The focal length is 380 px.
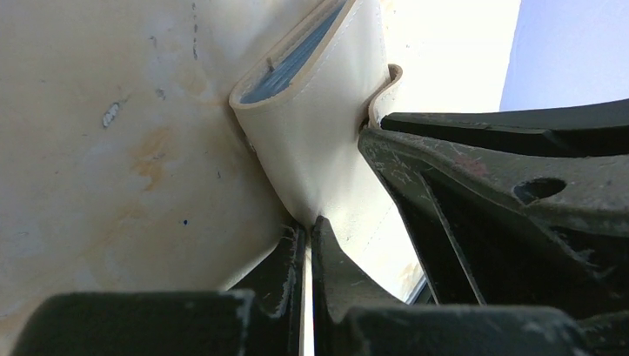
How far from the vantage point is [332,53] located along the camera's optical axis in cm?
11.3

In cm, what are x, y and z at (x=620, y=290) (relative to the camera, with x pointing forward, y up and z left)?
(6.2, -1.8, -5.0)

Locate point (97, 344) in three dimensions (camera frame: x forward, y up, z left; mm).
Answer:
(30, -14, 18)

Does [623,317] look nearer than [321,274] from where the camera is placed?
Yes

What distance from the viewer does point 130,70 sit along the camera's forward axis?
0.081m

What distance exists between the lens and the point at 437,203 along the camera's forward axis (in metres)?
0.110

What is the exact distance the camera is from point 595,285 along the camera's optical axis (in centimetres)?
6.7

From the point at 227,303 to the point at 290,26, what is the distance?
0.353ft

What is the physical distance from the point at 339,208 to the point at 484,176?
2.92 inches

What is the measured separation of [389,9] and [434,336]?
0.570 ft

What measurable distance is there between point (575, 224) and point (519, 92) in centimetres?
58.4

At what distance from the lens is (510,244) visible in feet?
0.307

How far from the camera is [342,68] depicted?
0.120 metres

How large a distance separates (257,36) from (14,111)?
6.6cm

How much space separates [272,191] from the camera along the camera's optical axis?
135 mm

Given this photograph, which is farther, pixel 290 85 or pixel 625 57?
pixel 625 57

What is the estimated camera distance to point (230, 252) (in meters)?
0.124

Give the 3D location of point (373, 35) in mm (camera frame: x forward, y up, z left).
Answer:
(133, 50, -21)

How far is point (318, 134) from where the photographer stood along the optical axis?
0.396 ft

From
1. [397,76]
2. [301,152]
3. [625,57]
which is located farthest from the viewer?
[625,57]

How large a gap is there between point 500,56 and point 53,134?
472mm

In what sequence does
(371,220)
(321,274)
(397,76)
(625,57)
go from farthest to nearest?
(625,57), (371,220), (397,76), (321,274)

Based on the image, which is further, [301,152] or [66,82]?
[301,152]
